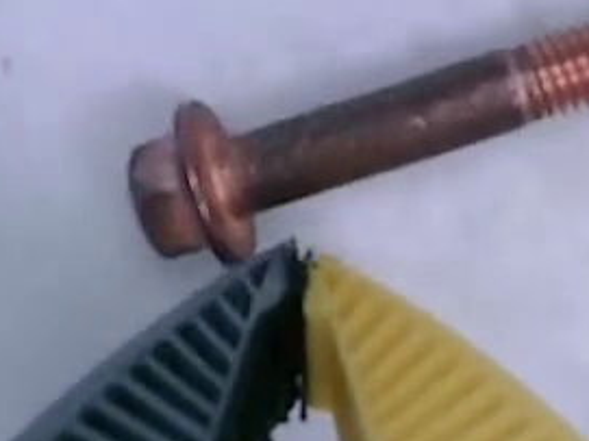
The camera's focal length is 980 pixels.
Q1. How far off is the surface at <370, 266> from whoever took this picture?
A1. 13.1 centimetres

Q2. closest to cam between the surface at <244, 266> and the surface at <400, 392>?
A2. The surface at <400, 392>

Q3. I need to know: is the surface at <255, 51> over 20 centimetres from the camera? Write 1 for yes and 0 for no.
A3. 0

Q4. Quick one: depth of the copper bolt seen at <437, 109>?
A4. 11.4 centimetres

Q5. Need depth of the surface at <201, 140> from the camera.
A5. 11.9 centimetres

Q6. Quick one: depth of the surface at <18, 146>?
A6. 13.1 centimetres

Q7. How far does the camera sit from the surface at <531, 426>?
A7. 9.7 centimetres

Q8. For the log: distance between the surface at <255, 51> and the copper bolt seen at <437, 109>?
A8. 2.4 centimetres

